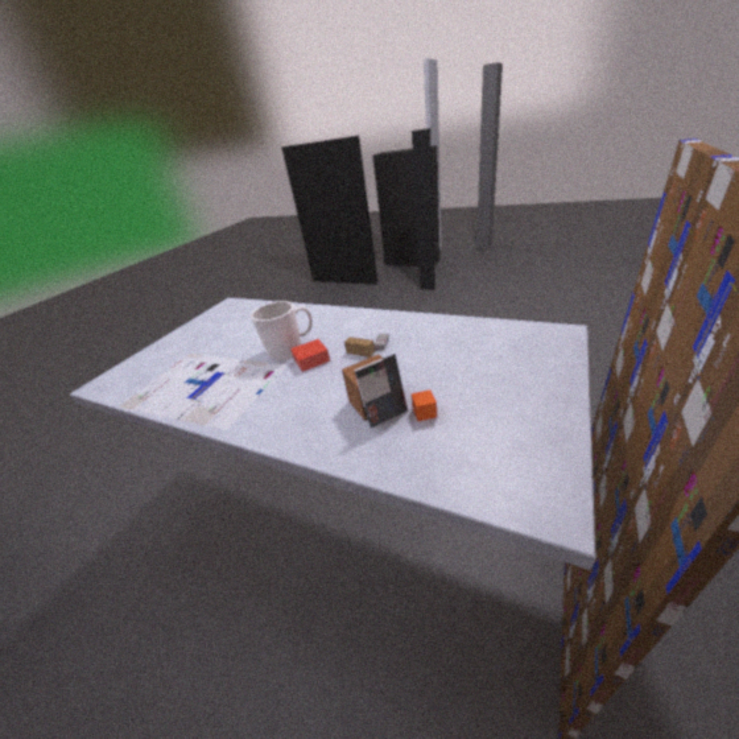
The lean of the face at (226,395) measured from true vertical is 90°.
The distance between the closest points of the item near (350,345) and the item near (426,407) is 19 cm.
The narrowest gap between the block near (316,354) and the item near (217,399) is 2 cm.
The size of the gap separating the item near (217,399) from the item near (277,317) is 1 cm.
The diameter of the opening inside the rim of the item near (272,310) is 9 cm.
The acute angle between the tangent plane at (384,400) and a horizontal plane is 77°.
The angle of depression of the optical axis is 35°.
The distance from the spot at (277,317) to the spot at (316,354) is 11 cm.
